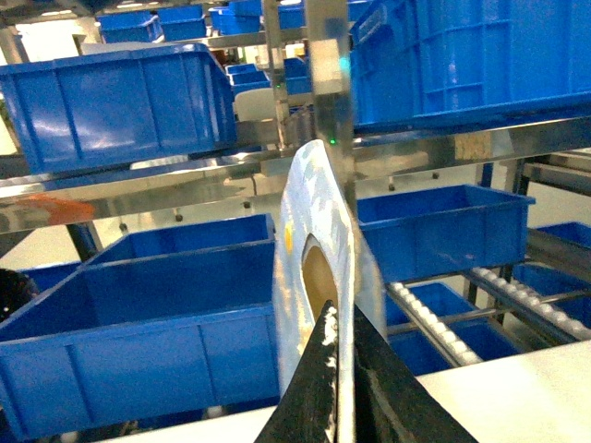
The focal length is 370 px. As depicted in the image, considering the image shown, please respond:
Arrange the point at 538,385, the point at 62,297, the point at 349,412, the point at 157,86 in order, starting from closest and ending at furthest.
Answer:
the point at 349,412 < the point at 538,385 < the point at 157,86 < the point at 62,297

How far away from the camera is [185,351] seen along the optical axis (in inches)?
21.61

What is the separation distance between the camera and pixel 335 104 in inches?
13.57

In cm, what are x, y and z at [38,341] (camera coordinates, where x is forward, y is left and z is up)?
(51.8, 37.4, -16.1)

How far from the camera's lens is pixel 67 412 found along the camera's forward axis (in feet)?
1.821

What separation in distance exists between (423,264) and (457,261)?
0.317ft

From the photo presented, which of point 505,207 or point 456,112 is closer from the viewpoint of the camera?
point 456,112

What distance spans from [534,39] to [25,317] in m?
0.811

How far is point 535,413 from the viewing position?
46.5 centimetres

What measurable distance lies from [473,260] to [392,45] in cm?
72.1

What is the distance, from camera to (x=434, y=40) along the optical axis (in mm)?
359

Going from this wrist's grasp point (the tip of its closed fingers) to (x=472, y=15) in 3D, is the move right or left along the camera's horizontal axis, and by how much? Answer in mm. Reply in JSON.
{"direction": "right", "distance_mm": 147}

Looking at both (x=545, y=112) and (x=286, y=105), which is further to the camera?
(x=286, y=105)

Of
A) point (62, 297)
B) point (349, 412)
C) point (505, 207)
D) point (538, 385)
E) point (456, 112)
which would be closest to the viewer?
point (349, 412)

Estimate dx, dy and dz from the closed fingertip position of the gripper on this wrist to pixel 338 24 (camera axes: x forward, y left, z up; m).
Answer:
(0.218, -0.021, 0.199)

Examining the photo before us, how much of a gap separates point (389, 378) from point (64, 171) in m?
0.704

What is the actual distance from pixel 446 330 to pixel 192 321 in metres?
0.480

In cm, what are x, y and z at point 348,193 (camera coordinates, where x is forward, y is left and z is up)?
(39.9, -4.8, 3.8)

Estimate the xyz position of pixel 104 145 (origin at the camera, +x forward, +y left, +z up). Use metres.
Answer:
(0.614, 0.331, 0.138)

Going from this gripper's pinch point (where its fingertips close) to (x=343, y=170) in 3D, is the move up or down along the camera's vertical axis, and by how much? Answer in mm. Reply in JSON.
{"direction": "up", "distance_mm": 82}

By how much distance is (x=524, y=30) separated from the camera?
34.6cm

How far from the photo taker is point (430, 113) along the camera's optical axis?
1.269 feet

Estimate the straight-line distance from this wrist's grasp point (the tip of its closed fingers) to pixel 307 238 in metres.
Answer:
0.041

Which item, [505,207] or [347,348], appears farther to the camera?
[505,207]

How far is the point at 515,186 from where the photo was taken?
118.5 centimetres

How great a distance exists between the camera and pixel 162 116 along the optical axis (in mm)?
612
